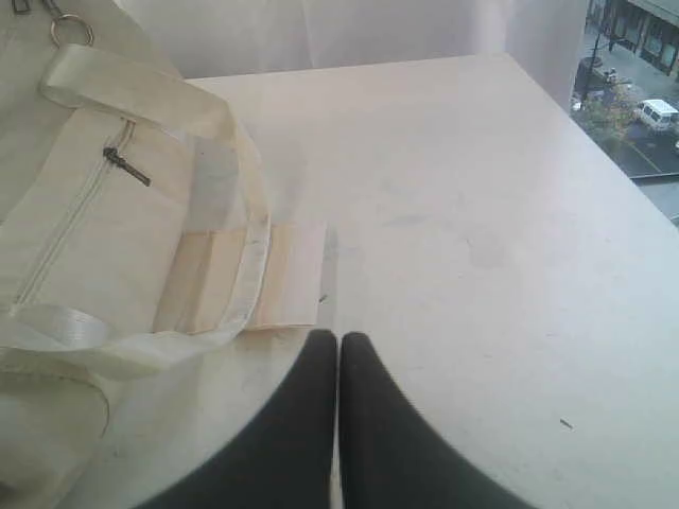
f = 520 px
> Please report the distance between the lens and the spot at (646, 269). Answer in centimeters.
33.7 centimeters
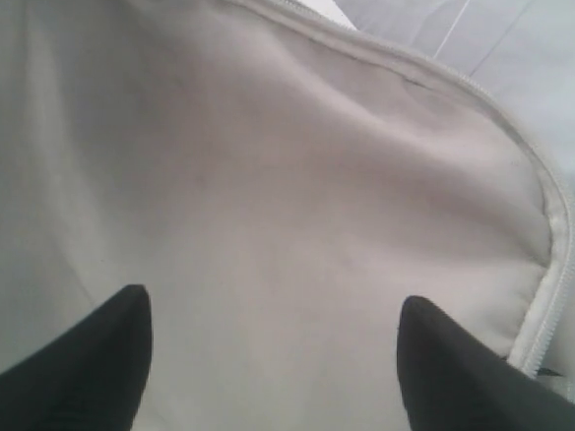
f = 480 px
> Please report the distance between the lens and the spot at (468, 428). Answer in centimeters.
8.6 centimeters
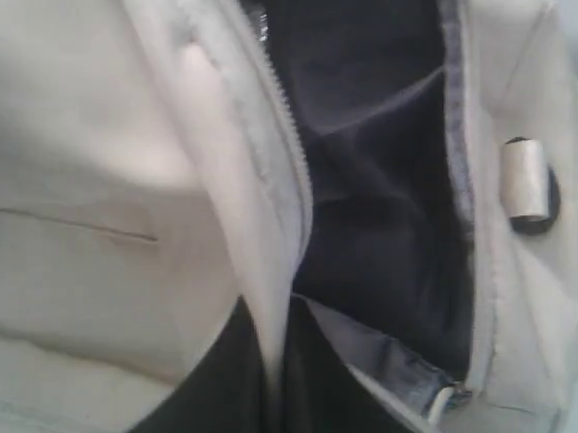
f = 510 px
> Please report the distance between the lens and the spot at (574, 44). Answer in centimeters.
48.3 centimeters
